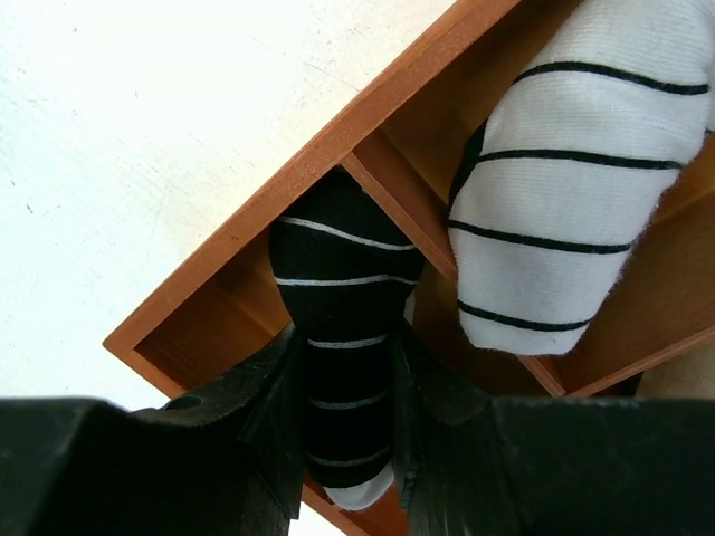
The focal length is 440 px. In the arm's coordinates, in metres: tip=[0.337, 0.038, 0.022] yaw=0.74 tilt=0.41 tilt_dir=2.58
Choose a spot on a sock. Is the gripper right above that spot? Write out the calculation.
Sock: at (564, 173)
Going straight down, the gripper lands at: (350, 320)
Offset right in the image ≈ 0.049 m
Offset up in the image ≈ 0.062 m
Image right, in the arm's axes = (cos(yaw), sin(yaw)) = (cos(0.74), sin(0.74)) = (0.738, 0.674)
Image up, in the arm's axes = (-sin(yaw), cos(yaw)) = (-0.674, 0.738)
Move = offset right · image right + offset up · image up = 0.049 · (0.738, 0.674) + 0.062 · (-0.674, 0.738) = (-0.006, 0.079) m
New position = tip + move = (0.337, 0.038) + (-0.006, 0.079) = (0.331, 0.117) m
Length of the move = √((-0.006)² + 0.079²) = 0.079 m
Lined up (within 0.02 m)? 0.079 ≥ 0.02, so no
